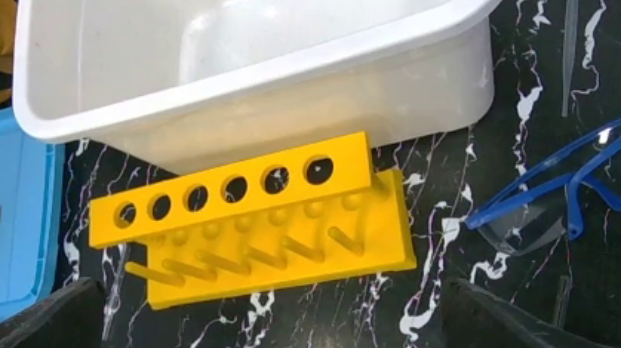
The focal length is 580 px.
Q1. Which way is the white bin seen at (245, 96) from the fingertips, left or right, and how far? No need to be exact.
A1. Left 17 millimetres.

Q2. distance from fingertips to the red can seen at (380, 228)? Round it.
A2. Can't see any red can.

